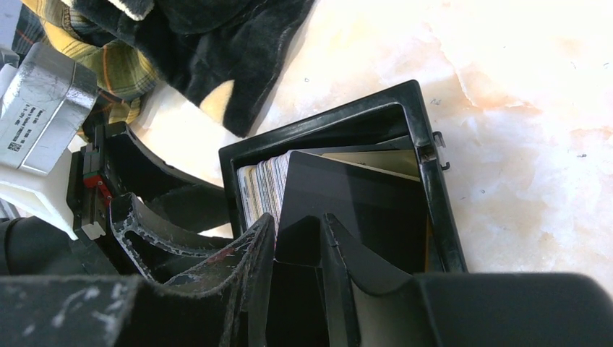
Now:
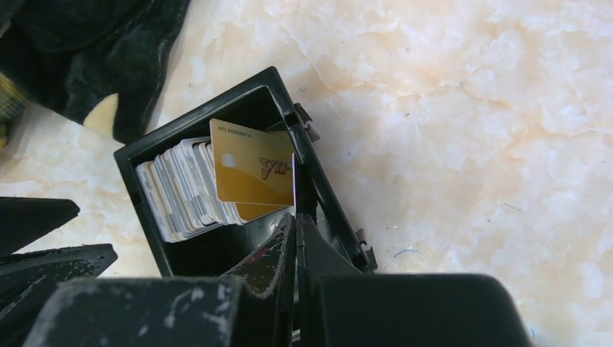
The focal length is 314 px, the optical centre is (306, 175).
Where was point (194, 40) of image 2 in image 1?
[319, 30]
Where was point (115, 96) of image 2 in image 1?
[231, 83]
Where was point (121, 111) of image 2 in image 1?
[234, 99]
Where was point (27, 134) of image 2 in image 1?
[155, 108]
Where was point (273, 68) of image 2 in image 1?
[415, 82]
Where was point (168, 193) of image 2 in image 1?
[265, 205]
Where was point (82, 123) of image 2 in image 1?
[198, 105]
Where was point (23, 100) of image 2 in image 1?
[155, 78]
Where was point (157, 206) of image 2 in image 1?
[252, 216]
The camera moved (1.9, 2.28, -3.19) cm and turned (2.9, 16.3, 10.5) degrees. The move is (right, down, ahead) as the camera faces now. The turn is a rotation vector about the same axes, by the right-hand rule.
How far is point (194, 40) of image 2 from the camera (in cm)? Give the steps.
Same point in image 1: (319, 30)
Lens distortion: small
Corrected for the turn = (319, 30) rotated by (-2.9, -16.3, -10.5) degrees = (203, 52)
Disparity in y = 52 − 40 = 12 px
Pixels from centre = 52 − 175 = -123 px
Depth = (focal length × move down − pixels from centre × move ahead) / disparity = (314 × 2.28 − (-123) × (-3.19)) / 12 = (715.92 − 392.37) / 12 = 323.55 / 12 = 27.0 cm
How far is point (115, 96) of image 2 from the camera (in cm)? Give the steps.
Same point in image 1: (231, 83)
Lens distortion: small
Corrected for the turn = (231, 83) rotated by (-2.9, -16.3, -10.5) degrees = (112, 115)
Disparity in y = 115 − 96 = 19 px
Pixels from centre = 115 − 175 = -60 px
Depth = (focal length × move down − pixels from centre × move ahead) / disparity = (314 × 2.28 − (-60) × (-3.19)) / 19 = (715.92 − 191.4) / 19 = 524.52 / 19 = 27.6 cm
